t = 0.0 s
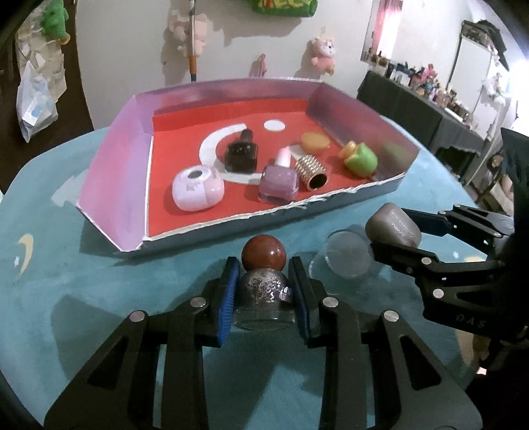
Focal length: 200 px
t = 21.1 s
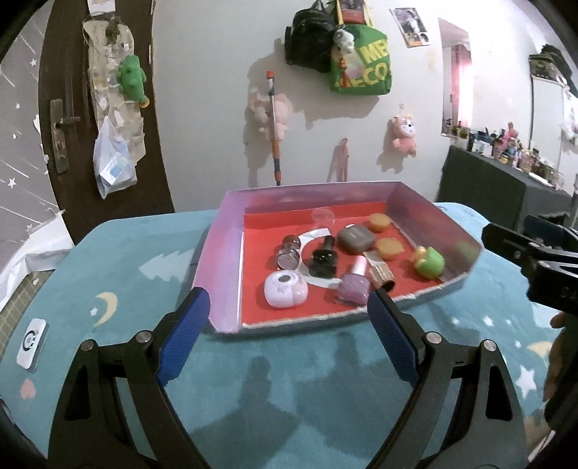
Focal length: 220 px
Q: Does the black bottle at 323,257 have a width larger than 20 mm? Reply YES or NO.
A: YES.
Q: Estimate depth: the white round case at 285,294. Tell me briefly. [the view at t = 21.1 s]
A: Somewhere near 216 mm.
